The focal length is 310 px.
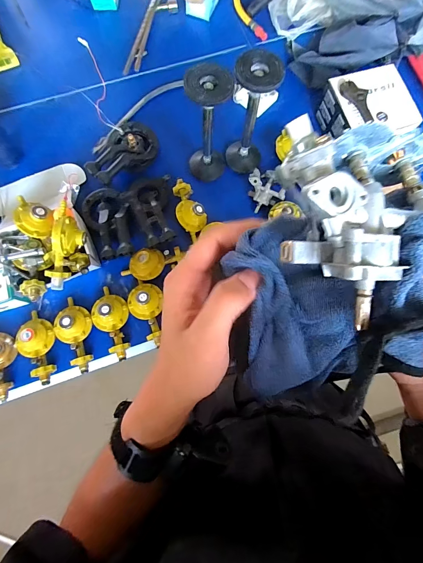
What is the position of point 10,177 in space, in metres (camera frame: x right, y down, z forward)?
(-0.559, -0.291, 0.851)

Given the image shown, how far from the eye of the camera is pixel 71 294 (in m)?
0.741

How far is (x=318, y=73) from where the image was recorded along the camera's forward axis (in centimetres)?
89.6

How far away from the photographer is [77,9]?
39.08 inches

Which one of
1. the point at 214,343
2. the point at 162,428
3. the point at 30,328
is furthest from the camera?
the point at 30,328

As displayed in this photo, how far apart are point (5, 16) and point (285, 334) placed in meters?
1.375

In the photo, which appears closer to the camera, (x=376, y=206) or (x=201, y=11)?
(x=376, y=206)

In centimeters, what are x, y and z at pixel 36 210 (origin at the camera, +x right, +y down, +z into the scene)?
(-36.6, -15.0, 63.9)

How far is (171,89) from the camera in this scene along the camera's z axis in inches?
35.16

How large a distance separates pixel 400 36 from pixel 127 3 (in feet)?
2.763

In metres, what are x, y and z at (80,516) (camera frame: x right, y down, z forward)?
(-0.112, 0.203, 0.263)

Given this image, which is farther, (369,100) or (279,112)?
(279,112)

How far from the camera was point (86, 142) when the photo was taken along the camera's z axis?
91.3 centimetres

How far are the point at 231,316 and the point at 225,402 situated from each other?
27.7 centimetres

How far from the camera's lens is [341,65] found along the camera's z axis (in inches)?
33.97

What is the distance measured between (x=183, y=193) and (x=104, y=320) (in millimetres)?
370

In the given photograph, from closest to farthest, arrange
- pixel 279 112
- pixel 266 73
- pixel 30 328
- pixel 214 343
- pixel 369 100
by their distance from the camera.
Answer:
pixel 214 343
pixel 266 73
pixel 30 328
pixel 369 100
pixel 279 112

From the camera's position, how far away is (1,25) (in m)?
0.970

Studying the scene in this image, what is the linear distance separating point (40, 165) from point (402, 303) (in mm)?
1003

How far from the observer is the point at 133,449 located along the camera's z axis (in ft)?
0.783

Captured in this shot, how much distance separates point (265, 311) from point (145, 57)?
103.3cm

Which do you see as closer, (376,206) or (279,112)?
(376,206)

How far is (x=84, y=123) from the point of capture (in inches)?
34.48
